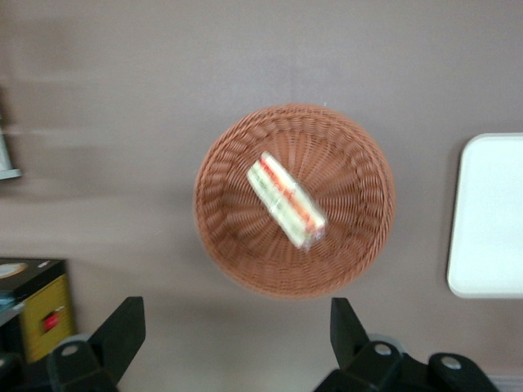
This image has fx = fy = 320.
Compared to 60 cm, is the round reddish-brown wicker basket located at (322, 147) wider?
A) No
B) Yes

A) No

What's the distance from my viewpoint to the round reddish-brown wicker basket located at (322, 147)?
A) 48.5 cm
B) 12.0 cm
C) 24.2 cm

A) 48.5 cm

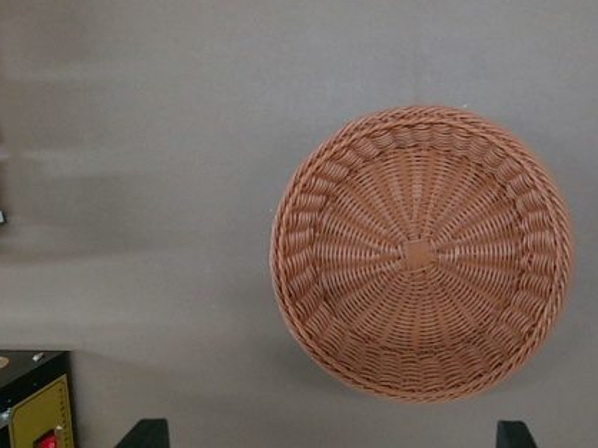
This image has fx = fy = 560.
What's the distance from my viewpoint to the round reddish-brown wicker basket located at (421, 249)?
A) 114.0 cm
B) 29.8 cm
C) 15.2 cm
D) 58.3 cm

D) 58.3 cm

